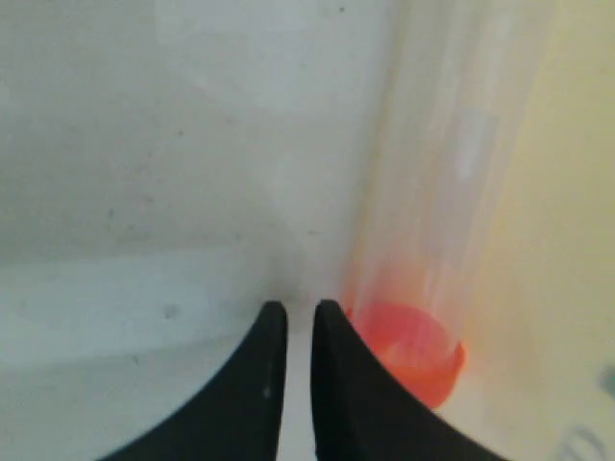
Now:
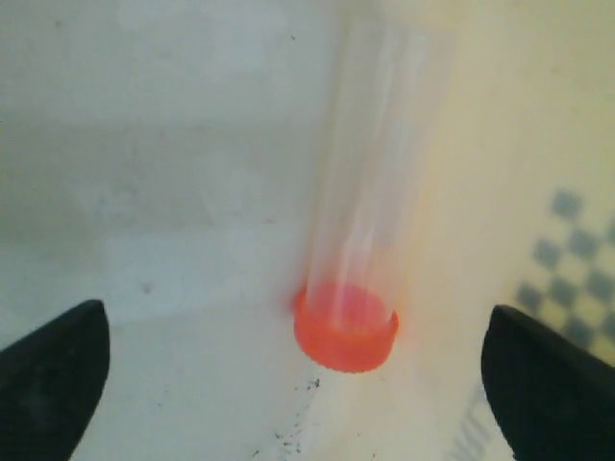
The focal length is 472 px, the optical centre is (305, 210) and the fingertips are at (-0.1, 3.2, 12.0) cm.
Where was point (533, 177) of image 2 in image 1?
out of view
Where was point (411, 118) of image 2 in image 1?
[488, 108]
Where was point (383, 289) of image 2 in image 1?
[445, 314]
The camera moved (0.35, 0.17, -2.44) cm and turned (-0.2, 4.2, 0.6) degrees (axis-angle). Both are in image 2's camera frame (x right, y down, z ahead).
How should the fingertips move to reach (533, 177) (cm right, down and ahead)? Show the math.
Match in image 1: out of view, so can't triangulate
Depth ≈ 11.0 cm
Right of the camera = (x − centre x) × depth ÷ focal length = (533 − 305) × 11.0 ÷ 472 = 5.3 cm
Down from the camera = (y − centre y) × depth ÷ focal length = (177 − 210) × 11.0 ÷ 472 = -0.8 cm
From the fingertips = (right, down, depth) − fingertips = (5.3, -0.8, 11.0) − (-0.1, 3.2, 12.0) = (5.4, -4.0, -1.0) cm
Between the fingers? no
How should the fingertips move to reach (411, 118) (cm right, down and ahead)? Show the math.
Match in image 1: (488, 108)
Lens distortion: small
With the camera's turn undone = (488, 108) rotated by (0.2, -4.2, -0.6) degrees = (448, 107)
Parallax in x = 448 − 411 = 37 px
Pixels from centre = 448 − 305 = 143 px
Depth = (focal length × move right − pixels from centre × move ahead) ÷ parallax = (472 × 0.35 − 143 × (-2.44)) ÷ 37 = (165.2 − (-348.92)) ÷ 37 = 514.12 ÷ 37 = 13.9 cm
Right of the camera = (x − centre x) × depth ÷ focal length = (411 − 305) × 13.9 ÷ 472 = 3.1 cm
Down from the camera = (y − centre y) × depth ÷ focal length = (118 − 210) × 13.9 ÷ 472 = -2.7 cm
From the fingertips = (right, down, depth) − fingertips = (3.1, -2.7, 13.9) − (-0.1, 3.2, 12.0) = (3.2, -5.9, 1.9) cm
Between the fingers? no
